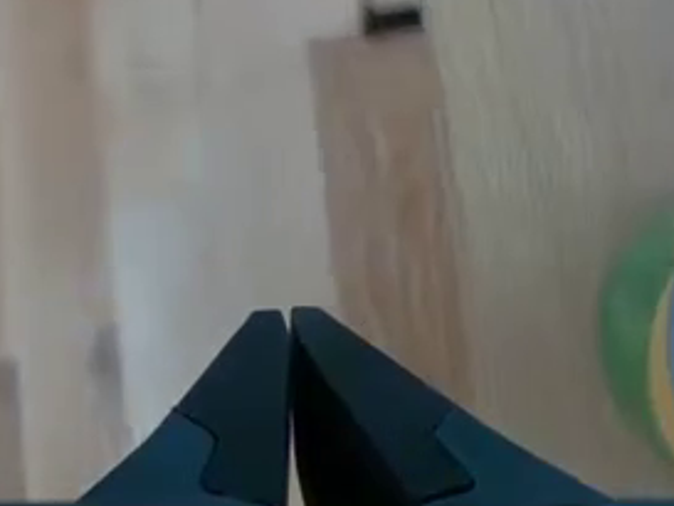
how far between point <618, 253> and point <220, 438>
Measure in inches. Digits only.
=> 5.0
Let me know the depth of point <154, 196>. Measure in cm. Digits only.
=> 31.8
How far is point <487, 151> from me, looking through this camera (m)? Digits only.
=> 0.175
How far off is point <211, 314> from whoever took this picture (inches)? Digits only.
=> 12.4
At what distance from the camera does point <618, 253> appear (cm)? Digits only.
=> 17.5
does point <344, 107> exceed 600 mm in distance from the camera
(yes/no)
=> no
